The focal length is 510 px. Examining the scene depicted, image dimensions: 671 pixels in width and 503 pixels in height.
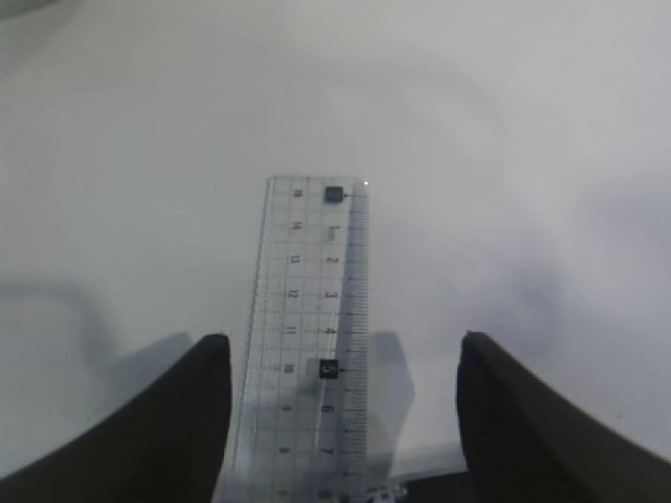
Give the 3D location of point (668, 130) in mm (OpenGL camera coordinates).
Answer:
(109, 34, -171)

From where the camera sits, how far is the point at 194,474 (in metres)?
0.095

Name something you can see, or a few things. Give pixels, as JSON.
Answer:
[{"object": "clear ruler", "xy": [308, 346]}]

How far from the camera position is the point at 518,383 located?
9.2cm

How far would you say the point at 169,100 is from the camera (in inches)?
6.14

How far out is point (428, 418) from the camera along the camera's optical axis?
0.146 m

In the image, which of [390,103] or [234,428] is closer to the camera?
[234,428]

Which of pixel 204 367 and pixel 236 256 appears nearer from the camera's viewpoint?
pixel 204 367

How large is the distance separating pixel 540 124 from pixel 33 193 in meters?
0.155

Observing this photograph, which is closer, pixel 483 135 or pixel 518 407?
pixel 518 407

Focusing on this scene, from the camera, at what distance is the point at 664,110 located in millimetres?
172

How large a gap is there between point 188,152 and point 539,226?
0.358ft

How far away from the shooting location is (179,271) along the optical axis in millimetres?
147

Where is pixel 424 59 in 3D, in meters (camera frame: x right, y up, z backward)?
(0.029, 0.057, -0.168)

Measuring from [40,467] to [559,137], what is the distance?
6.31 inches

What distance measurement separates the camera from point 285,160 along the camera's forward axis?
15.6 cm

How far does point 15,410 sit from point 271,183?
91 millimetres

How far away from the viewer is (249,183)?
153 millimetres
